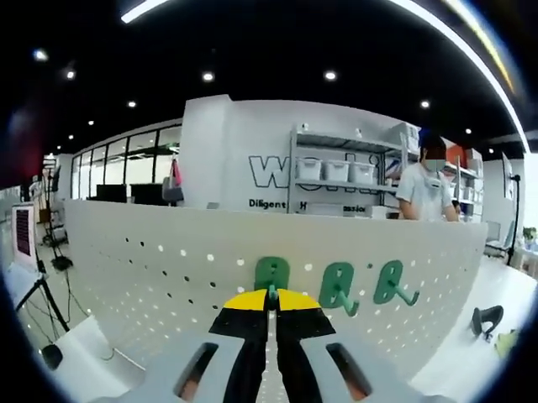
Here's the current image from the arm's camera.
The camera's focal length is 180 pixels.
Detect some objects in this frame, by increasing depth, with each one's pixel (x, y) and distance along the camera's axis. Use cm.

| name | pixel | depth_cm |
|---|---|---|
| white storage bin | [360, 173] | 187.1 |
| white storage bin | [404, 133] | 187.9 |
| white storage bin | [334, 170] | 191.9 |
| white storage bin | [308, 168] | 196.2 |
| metal shelving unit | [384, 149] | 203.5 |
| white storage bin | [371, 211] | 206.8 |
| white storage bin | [322, 209] | 207.4 |
| black computer monitor | [145, 194] | 285.6 |

